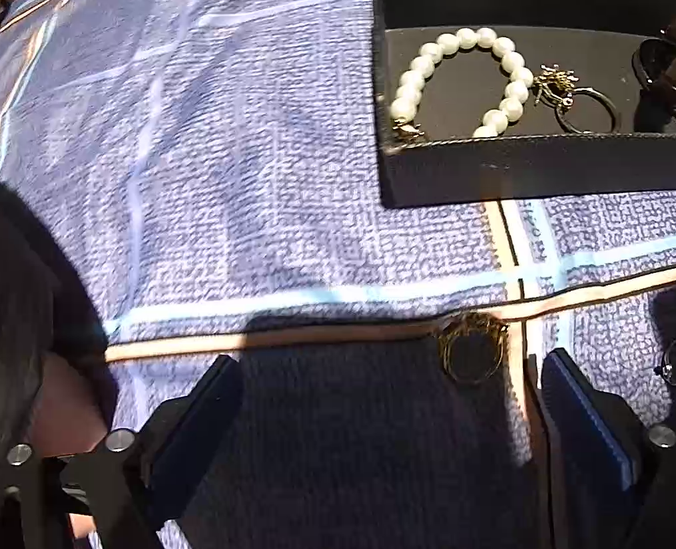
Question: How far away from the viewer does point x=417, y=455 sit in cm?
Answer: 12.4 centimeters

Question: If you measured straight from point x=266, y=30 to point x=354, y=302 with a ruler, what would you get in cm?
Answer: 14.4 centimeters

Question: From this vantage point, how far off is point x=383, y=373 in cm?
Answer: 13.4 centimeters

